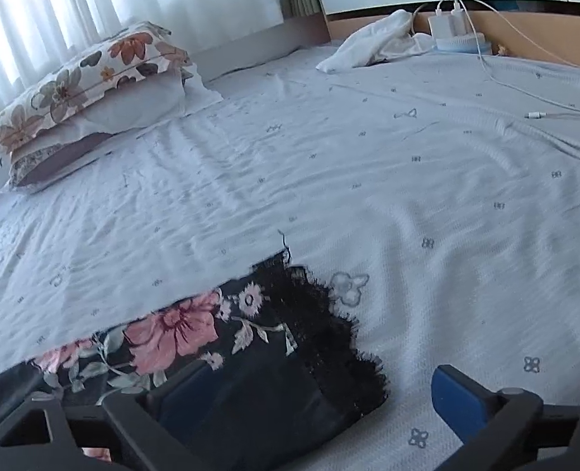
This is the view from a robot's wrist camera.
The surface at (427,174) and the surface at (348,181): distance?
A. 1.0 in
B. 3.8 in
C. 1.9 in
B
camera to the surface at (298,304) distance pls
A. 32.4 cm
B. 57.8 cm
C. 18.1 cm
A
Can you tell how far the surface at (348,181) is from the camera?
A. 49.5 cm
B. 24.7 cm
A
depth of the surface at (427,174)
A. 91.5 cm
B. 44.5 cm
B
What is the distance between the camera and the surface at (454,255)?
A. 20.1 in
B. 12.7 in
B
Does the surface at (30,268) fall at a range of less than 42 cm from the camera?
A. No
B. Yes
A
